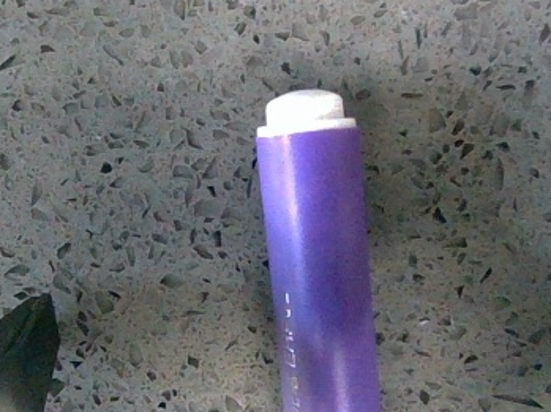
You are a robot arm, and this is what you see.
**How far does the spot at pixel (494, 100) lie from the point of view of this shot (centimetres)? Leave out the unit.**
10.1

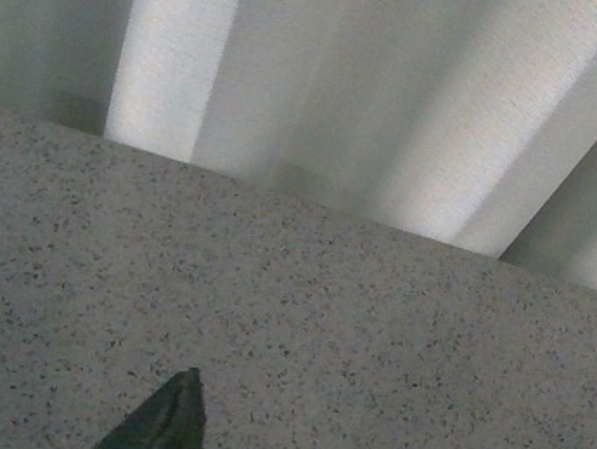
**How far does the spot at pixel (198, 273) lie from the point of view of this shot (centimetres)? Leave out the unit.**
30.9

